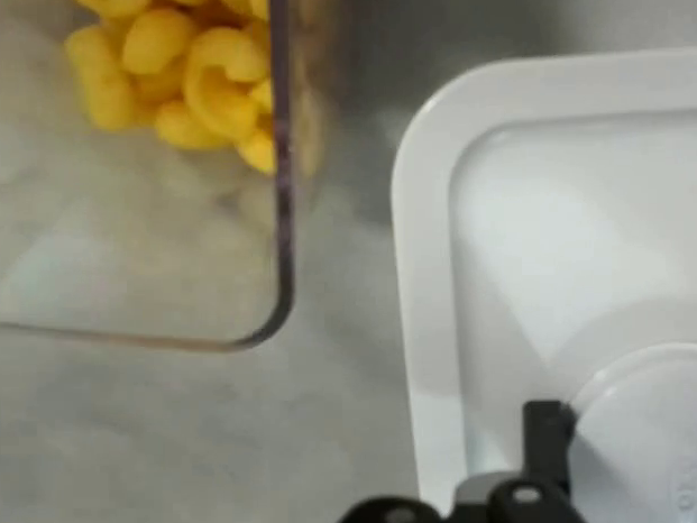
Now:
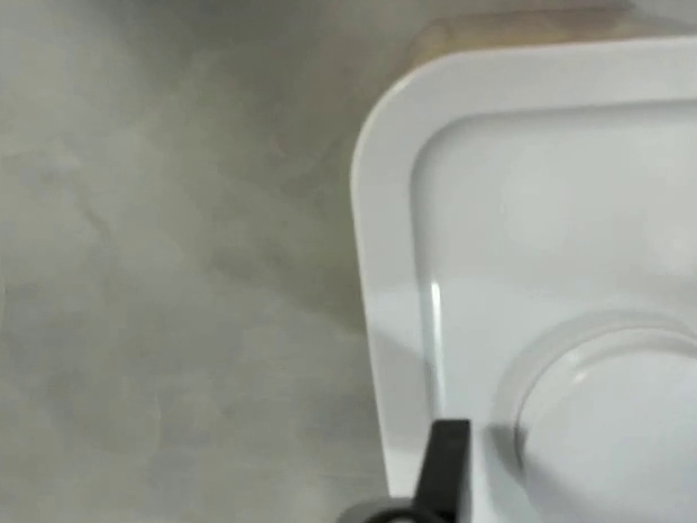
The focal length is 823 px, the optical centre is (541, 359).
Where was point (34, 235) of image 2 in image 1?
out of view
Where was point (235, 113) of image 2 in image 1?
out of view
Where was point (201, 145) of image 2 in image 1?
out of view
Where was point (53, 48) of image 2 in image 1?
out of view
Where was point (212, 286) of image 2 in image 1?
out of view
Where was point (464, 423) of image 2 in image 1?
on the gripper
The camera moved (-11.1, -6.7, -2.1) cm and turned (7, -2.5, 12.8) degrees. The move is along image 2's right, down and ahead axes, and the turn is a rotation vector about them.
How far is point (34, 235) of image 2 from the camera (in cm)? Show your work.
In image 1: out of view, so can't triangulate
Depth ≈ 30.3 cm
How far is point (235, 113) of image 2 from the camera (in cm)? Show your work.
In image 1: out of view, so can't triangulate
Depth ≈ 29.2 cm
